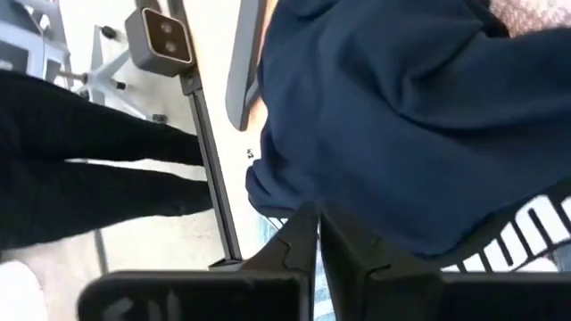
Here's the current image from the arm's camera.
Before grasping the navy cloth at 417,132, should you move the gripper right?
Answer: yep
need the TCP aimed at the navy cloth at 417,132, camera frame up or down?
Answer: up
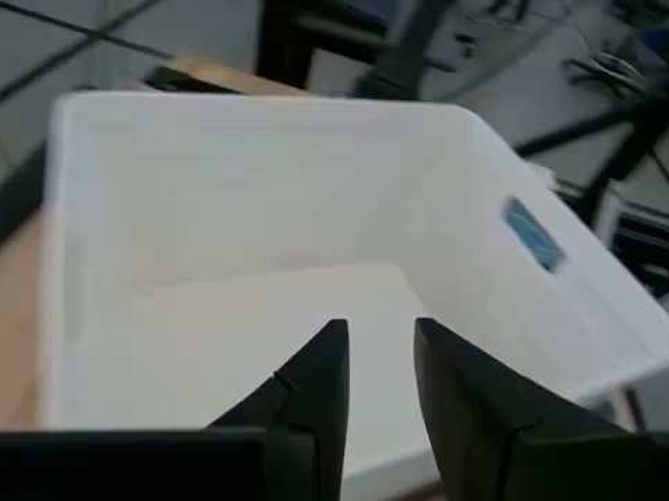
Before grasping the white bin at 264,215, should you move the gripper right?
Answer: nope
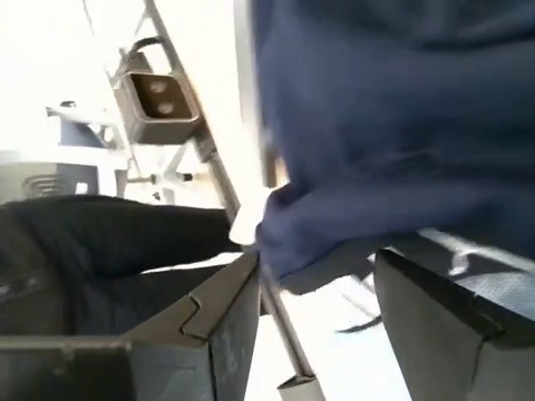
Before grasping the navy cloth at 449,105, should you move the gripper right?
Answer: yep
